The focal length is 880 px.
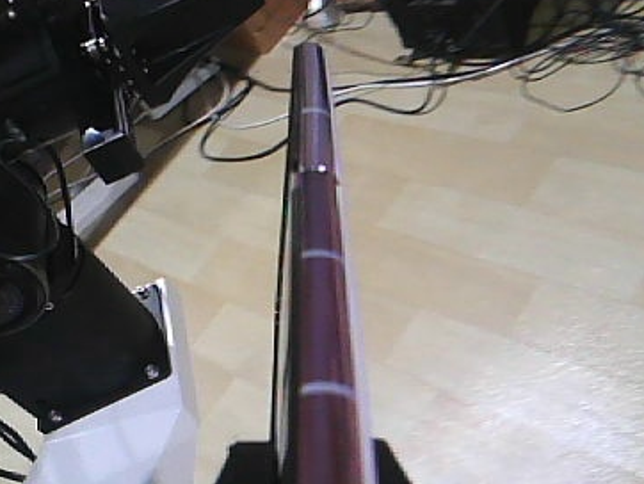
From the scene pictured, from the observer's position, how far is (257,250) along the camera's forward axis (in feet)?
5.644

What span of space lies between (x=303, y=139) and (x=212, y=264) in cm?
158.3

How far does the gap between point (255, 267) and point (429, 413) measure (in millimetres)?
498

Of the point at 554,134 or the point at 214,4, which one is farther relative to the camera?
the point at 554,134

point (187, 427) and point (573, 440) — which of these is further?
point (573, 440)

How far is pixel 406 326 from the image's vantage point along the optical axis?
58.06 inches

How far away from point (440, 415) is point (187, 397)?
832 millimetres

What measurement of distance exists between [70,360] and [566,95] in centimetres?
137.0

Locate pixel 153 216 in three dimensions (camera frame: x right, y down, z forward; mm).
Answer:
(-363, -55, 1902)

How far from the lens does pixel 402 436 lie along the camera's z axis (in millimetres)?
1342

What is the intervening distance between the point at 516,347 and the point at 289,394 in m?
1.311

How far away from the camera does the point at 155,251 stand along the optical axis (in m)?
1.825

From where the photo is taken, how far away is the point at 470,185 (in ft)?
5.330

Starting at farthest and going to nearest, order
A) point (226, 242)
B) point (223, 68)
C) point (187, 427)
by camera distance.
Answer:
point (223, 68), point (226, 242), point (187, 427)

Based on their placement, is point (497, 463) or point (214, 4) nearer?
point (214, 4)

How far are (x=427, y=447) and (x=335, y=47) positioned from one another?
41.86 inches

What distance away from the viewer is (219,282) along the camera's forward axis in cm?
170.0

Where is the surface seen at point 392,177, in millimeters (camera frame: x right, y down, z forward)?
(136, -124, 1712)

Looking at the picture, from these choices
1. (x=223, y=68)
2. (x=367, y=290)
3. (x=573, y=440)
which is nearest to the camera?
(x=573, y=440)

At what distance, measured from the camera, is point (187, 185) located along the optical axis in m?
1.926

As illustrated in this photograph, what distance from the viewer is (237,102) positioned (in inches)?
80.68

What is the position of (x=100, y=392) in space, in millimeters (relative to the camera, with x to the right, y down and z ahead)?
(-135, 92, 531)

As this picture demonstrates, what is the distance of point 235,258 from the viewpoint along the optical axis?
1.726 metres
